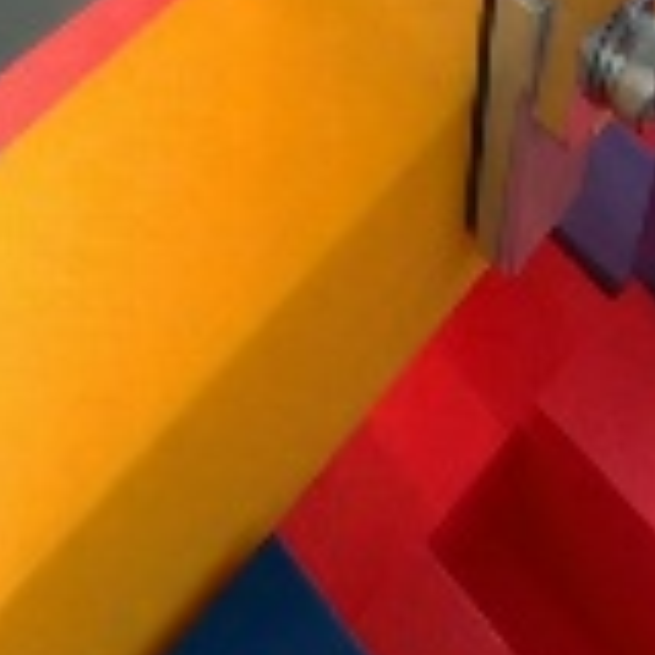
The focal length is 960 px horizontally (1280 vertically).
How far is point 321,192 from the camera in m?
0.112

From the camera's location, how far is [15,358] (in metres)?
0.102

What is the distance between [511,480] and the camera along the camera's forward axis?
8.71 inches

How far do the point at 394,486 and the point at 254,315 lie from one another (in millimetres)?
102

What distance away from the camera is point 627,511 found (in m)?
0.190

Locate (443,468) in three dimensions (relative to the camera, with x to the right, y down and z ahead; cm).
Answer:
(2.5, 2.2, 20.4)

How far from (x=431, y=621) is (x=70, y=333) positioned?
0.320 feet

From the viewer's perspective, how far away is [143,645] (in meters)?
0.118

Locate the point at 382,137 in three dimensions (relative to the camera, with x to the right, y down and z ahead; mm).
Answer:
(7, -17, 116)

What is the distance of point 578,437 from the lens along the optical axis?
7.65 inches

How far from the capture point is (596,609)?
8.55 inches

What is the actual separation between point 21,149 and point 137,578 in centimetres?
4.0

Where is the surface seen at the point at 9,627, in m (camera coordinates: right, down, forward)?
(-0.031, 0.022, 0.094)

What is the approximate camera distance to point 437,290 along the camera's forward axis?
138 mm

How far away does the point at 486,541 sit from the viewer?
0.235 meters

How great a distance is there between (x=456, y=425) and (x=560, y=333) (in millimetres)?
31
